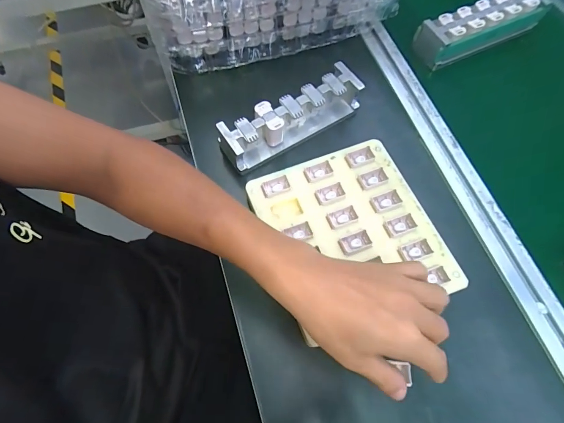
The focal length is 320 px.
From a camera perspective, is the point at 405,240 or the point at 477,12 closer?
the point at 405,240

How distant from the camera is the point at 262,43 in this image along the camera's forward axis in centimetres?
49.4

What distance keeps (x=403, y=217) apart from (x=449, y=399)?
188mm

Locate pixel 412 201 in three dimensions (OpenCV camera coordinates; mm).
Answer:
(147, -10, 388)

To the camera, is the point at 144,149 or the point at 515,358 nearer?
the point at 144,149

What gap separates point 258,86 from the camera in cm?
50.7

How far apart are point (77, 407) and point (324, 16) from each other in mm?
552

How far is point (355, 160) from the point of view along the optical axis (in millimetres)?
410

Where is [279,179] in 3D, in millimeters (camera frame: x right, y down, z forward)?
(-5, -37, 393)

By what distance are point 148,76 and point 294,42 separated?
1348mm

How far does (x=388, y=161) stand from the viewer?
1.347ft

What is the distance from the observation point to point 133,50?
1485 millimetres

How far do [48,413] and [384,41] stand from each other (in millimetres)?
603

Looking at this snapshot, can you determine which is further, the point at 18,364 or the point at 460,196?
the point at 460,196

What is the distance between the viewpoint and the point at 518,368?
344 millimetres

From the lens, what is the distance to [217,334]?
16.11 inches

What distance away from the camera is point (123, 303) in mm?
313

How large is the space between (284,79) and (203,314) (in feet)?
1.244

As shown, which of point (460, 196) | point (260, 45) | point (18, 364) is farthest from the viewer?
point (260, 45)

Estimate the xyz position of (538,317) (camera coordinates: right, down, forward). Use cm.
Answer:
(27.2, 11.5, 37.0)

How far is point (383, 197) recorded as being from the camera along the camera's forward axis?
0.388 meters

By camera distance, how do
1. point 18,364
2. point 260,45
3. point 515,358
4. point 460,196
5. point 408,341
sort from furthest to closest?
point 260,45, point 460,196, point 515,358, point 408,341, point 18,364

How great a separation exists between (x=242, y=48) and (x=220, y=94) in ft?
0.233
